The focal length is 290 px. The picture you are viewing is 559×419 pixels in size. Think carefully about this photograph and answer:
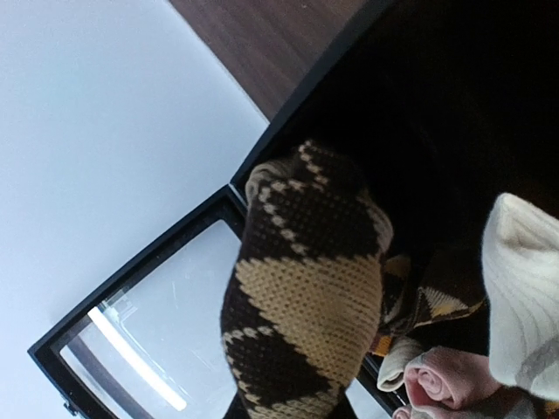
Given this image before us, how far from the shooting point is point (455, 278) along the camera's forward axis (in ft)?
0.39

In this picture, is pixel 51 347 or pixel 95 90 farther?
pixel 95 90

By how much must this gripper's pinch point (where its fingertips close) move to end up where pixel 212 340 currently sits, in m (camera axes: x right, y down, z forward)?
(-0.067, 0.056, 0.147)

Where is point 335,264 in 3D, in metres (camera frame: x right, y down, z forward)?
(0.011, 0.010, 0.063)

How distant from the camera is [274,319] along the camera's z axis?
0.06m

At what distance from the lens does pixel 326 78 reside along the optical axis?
0.09 metres

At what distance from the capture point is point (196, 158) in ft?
0.89

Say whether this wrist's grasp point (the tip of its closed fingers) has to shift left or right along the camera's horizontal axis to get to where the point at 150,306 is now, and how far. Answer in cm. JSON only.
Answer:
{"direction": "left", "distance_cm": 11.8}

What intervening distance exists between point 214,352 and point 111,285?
0.349 feet

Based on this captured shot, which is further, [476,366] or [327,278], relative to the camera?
[476,366]

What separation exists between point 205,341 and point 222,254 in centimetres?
8.0

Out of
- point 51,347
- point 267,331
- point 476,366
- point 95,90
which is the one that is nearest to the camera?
point 267,331

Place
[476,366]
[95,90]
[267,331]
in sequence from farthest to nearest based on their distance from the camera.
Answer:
[95,90] → [476,366] → [267,331]

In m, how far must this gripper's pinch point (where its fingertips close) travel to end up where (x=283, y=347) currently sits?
0.04

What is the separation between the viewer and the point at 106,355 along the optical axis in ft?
0.68

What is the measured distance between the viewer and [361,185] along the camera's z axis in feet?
0.22

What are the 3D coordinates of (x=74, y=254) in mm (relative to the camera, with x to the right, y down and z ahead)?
(-195, 33, 221)

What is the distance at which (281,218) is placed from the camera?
6.4 cm

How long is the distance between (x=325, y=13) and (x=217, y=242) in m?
0.20

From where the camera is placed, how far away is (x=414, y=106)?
10.0cm

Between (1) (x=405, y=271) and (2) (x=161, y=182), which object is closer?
(1) (x=405, y=271)

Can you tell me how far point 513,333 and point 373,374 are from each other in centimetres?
21.9

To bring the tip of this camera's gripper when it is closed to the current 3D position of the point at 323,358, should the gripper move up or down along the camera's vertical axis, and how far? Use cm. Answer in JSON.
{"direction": "up", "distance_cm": 2.2}

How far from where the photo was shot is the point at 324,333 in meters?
0.06

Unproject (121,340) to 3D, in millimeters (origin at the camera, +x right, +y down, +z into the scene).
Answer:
(-144, 107, 214)

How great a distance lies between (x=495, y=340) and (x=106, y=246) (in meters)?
0.29

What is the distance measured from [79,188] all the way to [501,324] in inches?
12.53
